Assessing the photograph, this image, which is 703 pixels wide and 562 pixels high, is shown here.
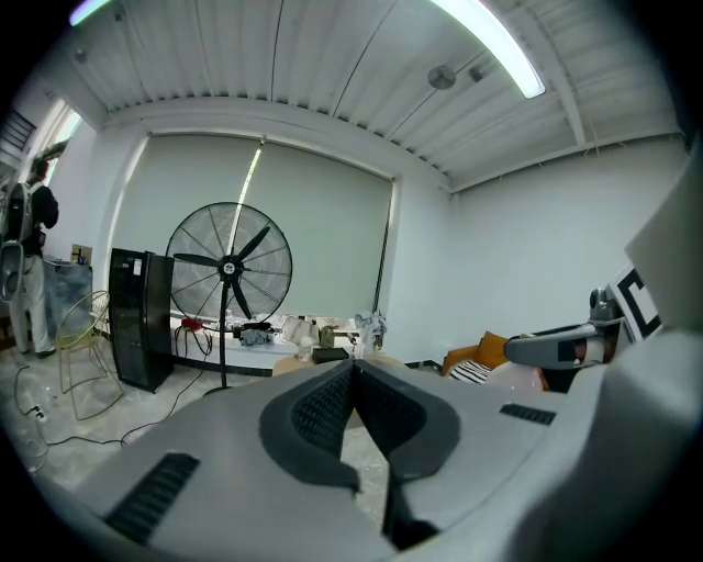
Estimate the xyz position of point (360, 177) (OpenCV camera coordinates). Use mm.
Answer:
(129, -1310, 1888)

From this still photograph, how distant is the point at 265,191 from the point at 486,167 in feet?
8.844

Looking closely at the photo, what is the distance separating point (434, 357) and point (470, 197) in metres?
2.438

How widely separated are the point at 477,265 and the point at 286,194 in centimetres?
245.0

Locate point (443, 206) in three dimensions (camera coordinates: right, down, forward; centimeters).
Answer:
(137.8, -110.9, 216.7)

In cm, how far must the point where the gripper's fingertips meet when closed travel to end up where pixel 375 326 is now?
166.9

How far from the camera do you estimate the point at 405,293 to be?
194.0 centimetres

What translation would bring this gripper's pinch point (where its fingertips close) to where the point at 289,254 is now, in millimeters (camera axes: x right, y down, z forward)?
(-408, -231, 935)

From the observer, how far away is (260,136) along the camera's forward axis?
1373mm

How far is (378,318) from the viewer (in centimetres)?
178.8

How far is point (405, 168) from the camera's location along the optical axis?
186.6 cm

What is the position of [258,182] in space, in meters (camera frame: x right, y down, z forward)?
(-0.963, -1.036, 1.464)

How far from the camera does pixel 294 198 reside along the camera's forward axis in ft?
5.319

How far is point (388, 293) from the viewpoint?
6.239ft

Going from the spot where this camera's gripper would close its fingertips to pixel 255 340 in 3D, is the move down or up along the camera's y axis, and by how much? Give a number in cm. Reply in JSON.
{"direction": "down", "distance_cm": 47.9}

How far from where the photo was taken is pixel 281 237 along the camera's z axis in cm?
100.5

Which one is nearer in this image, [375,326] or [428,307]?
[375,326]

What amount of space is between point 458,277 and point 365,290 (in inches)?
52.96

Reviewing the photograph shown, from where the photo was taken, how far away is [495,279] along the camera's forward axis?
1.602 meters

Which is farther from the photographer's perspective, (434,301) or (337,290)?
(434,301)

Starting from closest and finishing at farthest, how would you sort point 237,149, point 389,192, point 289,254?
point 289,254, point 237,149, point 389,192

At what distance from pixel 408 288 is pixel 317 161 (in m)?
1.847

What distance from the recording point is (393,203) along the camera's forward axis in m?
2.021

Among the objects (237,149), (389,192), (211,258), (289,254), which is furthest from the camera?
(389,192)

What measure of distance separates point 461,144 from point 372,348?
2.596 metres

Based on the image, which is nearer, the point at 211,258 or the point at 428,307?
the point at 211,258

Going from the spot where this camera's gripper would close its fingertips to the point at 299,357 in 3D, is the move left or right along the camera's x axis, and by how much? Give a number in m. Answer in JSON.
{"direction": "left", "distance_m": 0.369}
